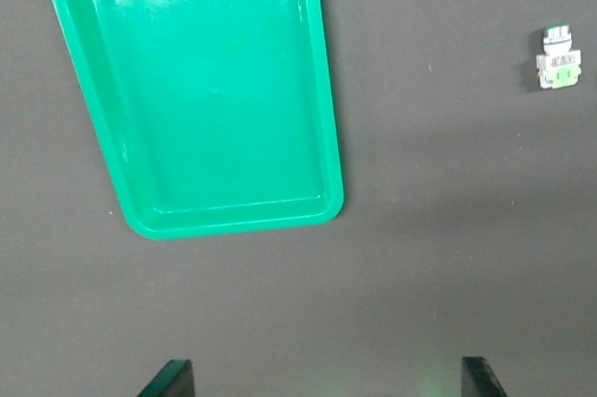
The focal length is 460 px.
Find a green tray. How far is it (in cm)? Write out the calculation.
Position in the image: (193, 24)
Edges: (82, 88), (325, 58)
Size in the image = sqrt((325 - 82)^2 + (88 - 58)^2) = 245 px
Actual size ≈ 26.0 cm
Distance = focal length * actual size / size in the image = 460 * 26.0 / 245 = 48.8 cm
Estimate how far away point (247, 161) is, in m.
0.546
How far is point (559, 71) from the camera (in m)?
0.482
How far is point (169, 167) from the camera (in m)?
0.547
